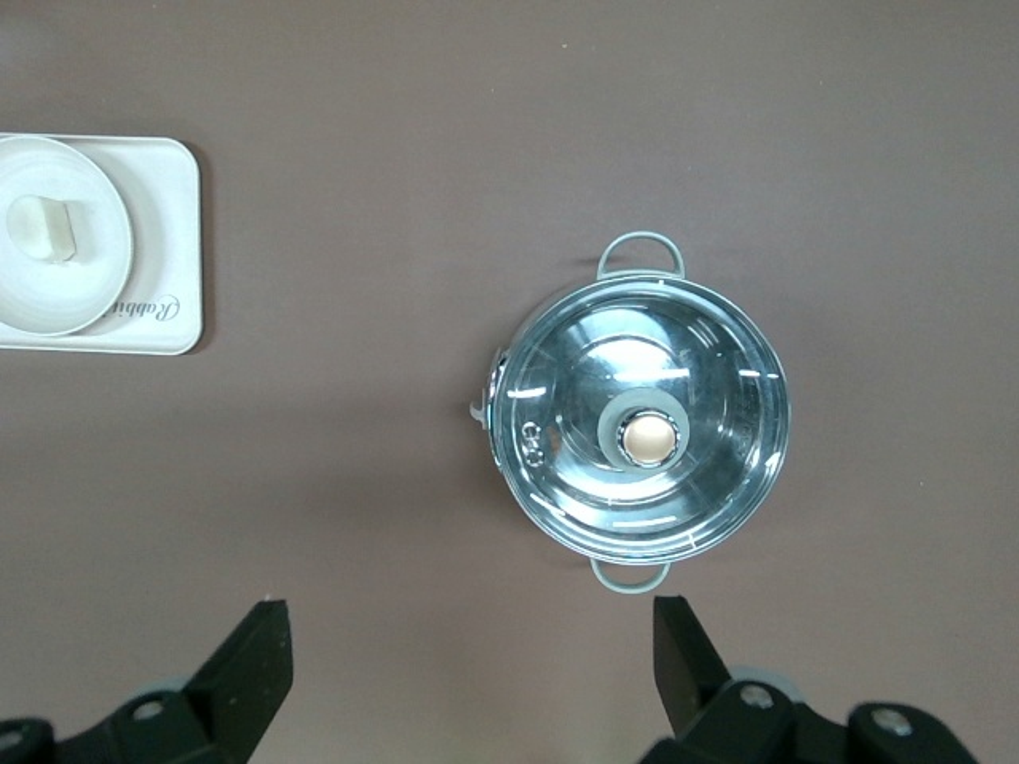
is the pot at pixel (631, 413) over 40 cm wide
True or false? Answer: False.
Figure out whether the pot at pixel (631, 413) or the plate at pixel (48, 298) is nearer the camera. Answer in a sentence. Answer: Looking at the plate at pixel (48, 298) and the pot at pixel (631, 413), what sits nearer the lens is the pot.
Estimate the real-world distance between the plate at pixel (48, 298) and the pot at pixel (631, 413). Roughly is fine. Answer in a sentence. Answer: The distance of the plate at pixel (48, 298) from the pot at pixel (631, 413) is about 62 cm.
